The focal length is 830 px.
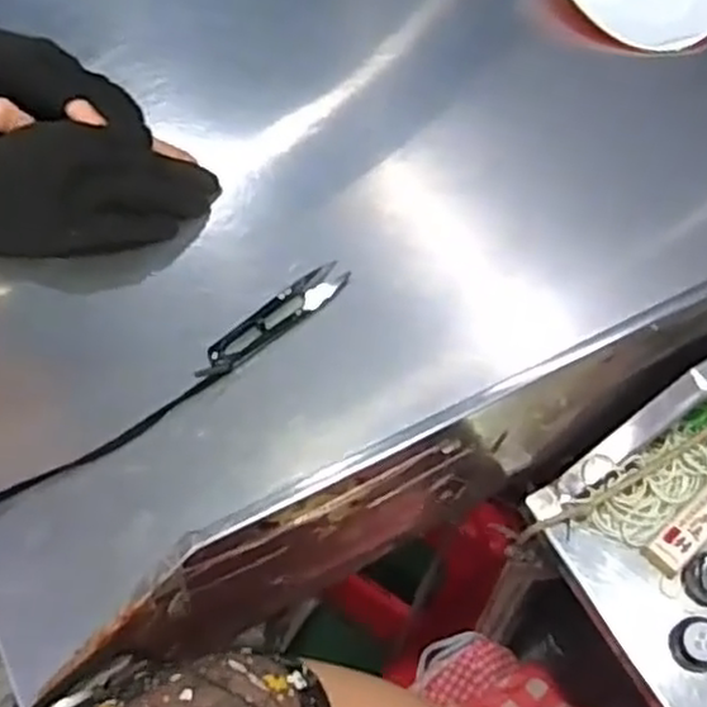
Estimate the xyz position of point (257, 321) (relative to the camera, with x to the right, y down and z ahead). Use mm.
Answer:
(-57, -18, 520)

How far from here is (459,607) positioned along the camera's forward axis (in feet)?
3.139

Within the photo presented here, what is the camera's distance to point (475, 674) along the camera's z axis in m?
0.587

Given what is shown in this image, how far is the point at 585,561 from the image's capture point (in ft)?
1.516

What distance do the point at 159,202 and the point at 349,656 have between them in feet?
2.292

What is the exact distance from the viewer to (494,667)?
593mm

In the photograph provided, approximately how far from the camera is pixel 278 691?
0.306 metres

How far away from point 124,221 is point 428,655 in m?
0.379

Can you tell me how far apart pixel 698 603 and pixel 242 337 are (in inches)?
11.91

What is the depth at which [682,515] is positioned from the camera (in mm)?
460

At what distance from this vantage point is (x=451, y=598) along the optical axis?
965 mm

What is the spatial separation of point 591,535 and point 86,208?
363 millimetres

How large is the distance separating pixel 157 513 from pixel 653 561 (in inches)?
11.03

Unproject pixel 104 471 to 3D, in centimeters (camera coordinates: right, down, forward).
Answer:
(-14.0, 6.8, 47.9)

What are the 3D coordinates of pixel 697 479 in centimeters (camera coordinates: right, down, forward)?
(20.1, 7.4, 46.9)

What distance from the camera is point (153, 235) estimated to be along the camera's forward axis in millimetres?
555

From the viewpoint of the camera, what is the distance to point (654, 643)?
43.8cm
